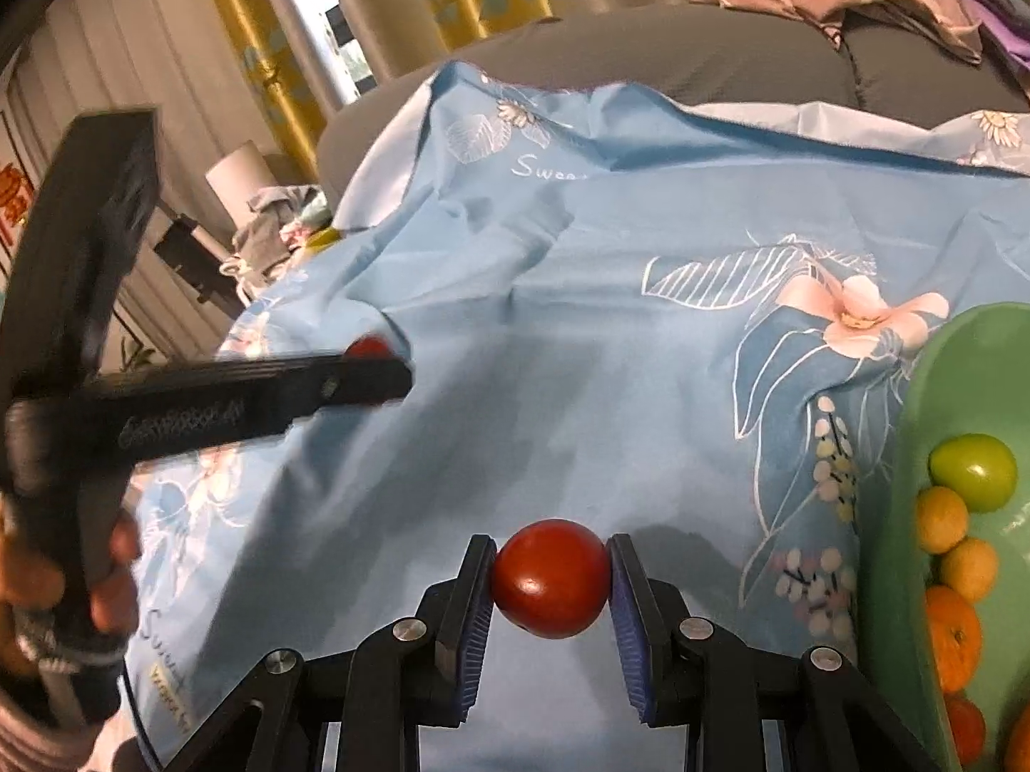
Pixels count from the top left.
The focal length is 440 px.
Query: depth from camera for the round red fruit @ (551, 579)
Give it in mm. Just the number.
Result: 100
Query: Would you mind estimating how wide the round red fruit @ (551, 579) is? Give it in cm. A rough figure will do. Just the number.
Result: 3
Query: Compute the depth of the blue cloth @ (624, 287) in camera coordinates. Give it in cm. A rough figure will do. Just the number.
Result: 24
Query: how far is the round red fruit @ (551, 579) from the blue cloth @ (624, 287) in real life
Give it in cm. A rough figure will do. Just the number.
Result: 19
